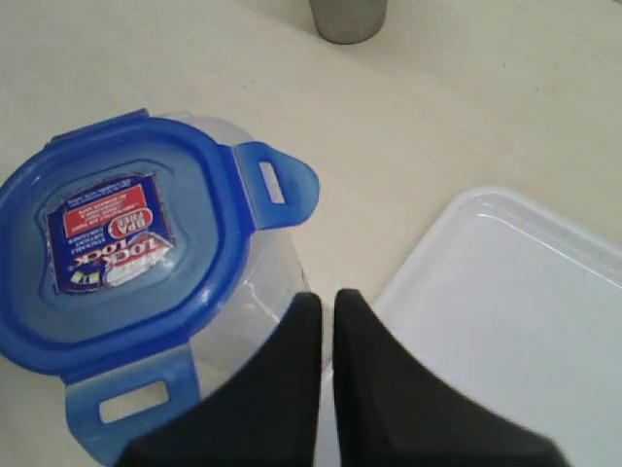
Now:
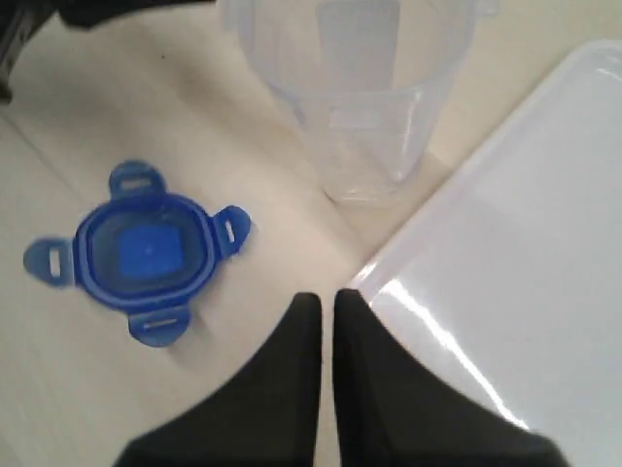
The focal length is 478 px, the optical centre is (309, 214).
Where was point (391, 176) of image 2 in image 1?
hidden
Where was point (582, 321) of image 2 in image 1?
out of view
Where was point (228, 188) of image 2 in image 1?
hidden
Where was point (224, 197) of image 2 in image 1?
hidden
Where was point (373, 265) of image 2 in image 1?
hidden
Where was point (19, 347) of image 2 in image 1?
out of view
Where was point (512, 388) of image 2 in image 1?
out of view
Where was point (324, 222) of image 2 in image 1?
hidden
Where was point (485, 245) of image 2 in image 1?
hidden
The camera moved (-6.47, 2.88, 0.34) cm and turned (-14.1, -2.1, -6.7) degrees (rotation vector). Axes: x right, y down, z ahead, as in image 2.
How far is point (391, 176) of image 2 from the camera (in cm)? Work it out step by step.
In image 1: hidden, so can't triangulate
Depth by eye ≈ 31.3 cm
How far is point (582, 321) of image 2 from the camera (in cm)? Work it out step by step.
In image 1: out of view, so can't triangulate
Depth by eye ≈ 28.3 cm
